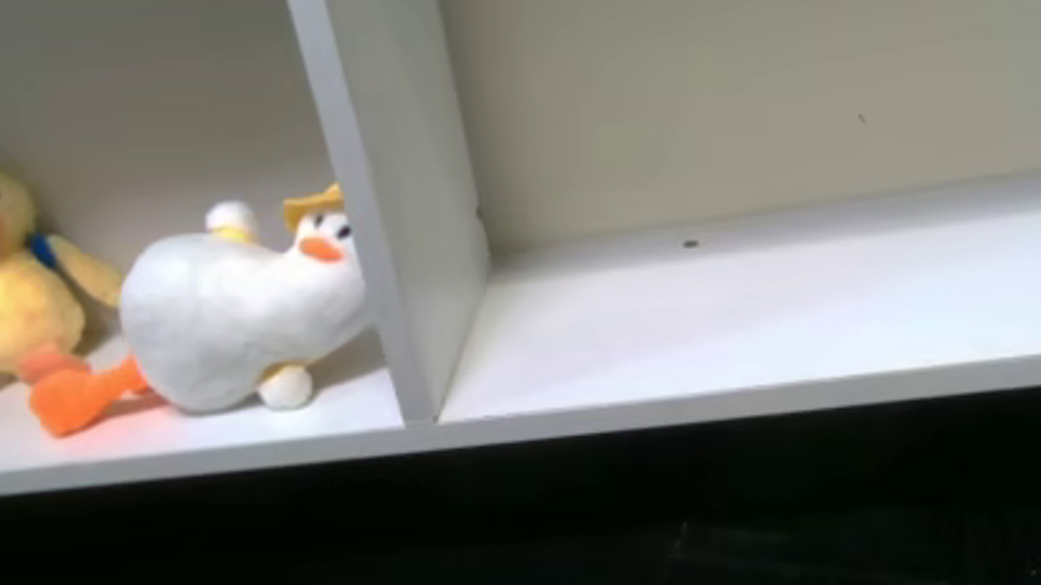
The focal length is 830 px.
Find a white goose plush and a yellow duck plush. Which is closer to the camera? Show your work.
White goose plush: pixel (241, 310), depth ≈ 33.7 cm
Yellow duck plush: pixel (16, 320), depth ≈ 42.4 cm
Compare the depths: 33.7 < 42.4
Answer: white goose plush
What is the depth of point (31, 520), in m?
0.492
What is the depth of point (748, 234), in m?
0.448
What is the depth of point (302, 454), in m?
0.335
